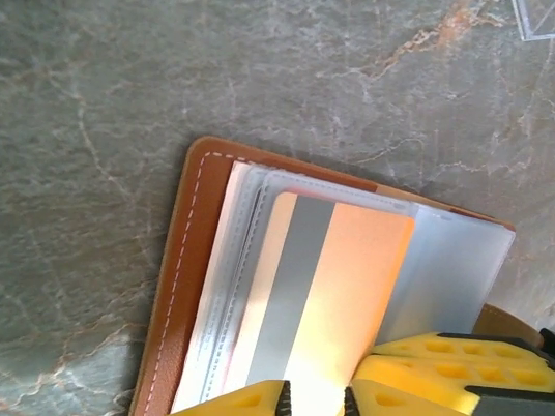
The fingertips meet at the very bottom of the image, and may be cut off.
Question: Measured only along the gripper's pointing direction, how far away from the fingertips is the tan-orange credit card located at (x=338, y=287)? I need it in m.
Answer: 0.033 metres.

